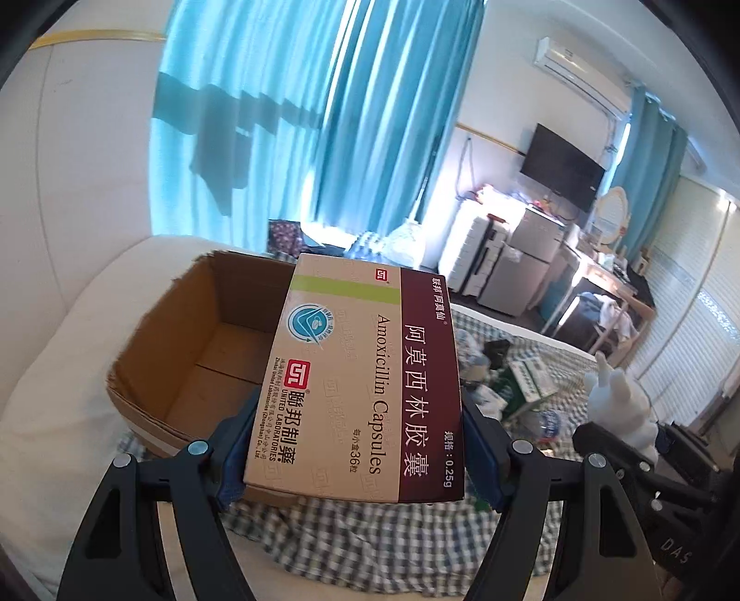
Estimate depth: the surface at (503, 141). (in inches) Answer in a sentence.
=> In this image, the depth of the surface at (503, 141) is roughly 62 inches.
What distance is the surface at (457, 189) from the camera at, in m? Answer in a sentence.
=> In this image, the depth of the surface at (457, 189) is roughly 1.88 meters.
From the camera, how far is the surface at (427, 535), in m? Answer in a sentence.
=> From the viewpoint of this photo, the surface at (427, 535) is 0.28 meters away.
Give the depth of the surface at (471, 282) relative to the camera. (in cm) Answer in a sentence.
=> The camera sees the surface at (471, 282) at a depth of 187 centimeters.
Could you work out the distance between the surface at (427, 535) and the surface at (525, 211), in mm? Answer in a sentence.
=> Between the surface at (427, 535) and the surface at (525, 211), the distance is 1822 millimeters.
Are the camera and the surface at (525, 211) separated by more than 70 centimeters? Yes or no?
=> yes
